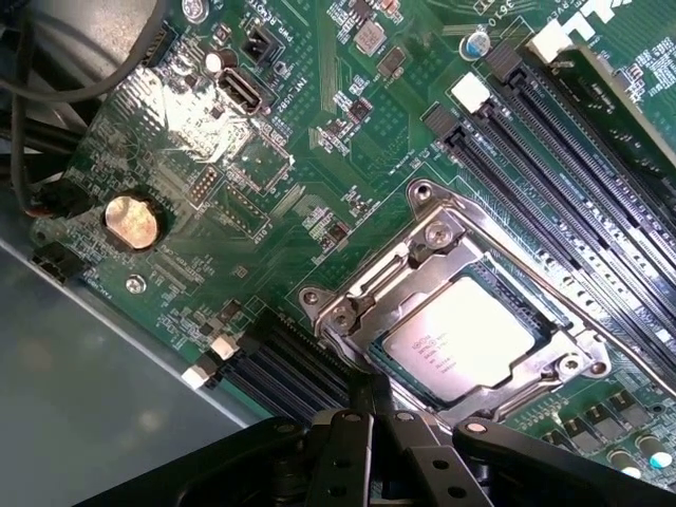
The 3D distance between the surface at x=576, y=449 and the cpu at x=462, y=336 comes to 76 millimeters.
The picture puts the motherboard at x=264, y=201 at a depth of 145 millimeters.
Between the surface at x=468, y=167 and the surface at x=622, y=448, the one more in the foreground is the surface at x=468, y=167.
From the camera's viewpoint, the farther of the cpu at x=462, y=336 and the surface at x=558, y=50 is the cpu at x=462, y=336.
Of the surface at x=576, y=449 and the surface at x=276, y=171, the more remote from the camera is the surface at x=576, y=449.
Measured from the camera, the surface at x=175, y=304 is 167 millimeters away.
In camera coordinates, the surface at x=135, y=220 has a depth of 148 millimeters.
The motherboard at x=264, y=201 lies at a distance from the surface at x=276, y=171 of about 11 millimeters.
